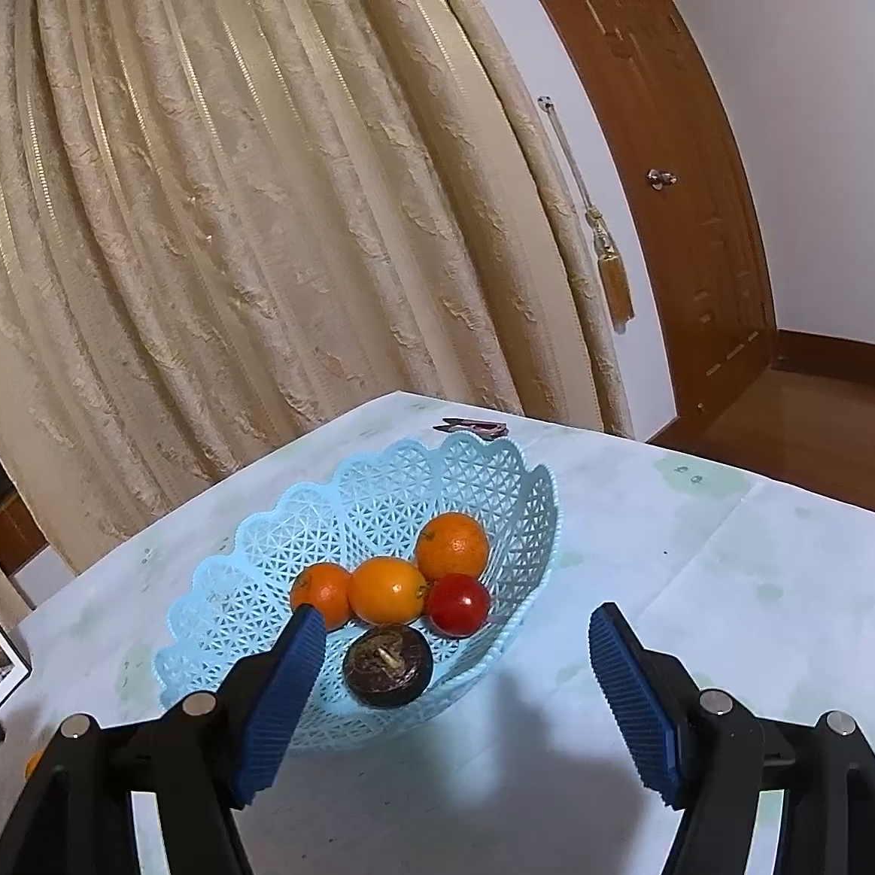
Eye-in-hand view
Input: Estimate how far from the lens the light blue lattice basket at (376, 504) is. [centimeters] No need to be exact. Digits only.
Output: 30
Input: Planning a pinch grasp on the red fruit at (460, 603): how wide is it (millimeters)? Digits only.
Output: 28
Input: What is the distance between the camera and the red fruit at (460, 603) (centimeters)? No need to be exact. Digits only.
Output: 20
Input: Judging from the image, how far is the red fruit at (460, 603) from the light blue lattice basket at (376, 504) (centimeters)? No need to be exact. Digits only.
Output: 12
